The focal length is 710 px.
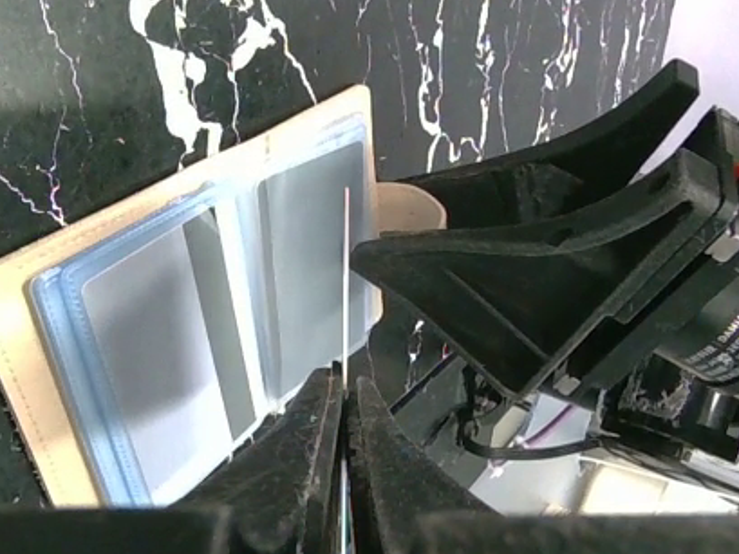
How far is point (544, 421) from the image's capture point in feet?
1.891

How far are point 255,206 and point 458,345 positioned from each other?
0.290 ft

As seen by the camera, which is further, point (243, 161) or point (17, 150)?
point (243, 161)

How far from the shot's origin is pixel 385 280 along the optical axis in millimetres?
257

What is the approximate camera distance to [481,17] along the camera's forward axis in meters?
0.324

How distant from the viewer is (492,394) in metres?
0.462

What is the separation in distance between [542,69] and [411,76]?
14.1 centimetres

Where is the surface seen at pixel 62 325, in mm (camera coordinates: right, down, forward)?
(-78, 12, 178)

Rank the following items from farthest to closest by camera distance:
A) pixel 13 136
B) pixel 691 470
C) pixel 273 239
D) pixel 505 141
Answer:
pixel 691 470
pixel 505 141
pixel 273 239
pixel 13 136

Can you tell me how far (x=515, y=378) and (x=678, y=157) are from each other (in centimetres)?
9.3

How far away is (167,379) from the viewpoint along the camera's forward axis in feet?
0.681

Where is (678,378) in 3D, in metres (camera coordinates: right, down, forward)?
(0.189, 0.062, 0.435)

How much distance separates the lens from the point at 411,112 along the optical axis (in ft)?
0.973

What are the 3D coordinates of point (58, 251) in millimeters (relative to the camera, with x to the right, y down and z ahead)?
(-77, -6, 174)

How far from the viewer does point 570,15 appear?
41.1 cm

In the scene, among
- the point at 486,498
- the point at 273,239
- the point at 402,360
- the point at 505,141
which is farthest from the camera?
the point at 486,498

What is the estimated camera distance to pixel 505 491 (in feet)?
1.908

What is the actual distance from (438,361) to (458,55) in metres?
0.164

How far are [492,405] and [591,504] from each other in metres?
0.485

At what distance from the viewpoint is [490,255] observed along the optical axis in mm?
234

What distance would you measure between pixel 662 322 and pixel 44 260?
0.587 ft

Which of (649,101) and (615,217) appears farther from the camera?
(649,101)

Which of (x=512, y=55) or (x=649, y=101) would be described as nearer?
(x=649, y=101)
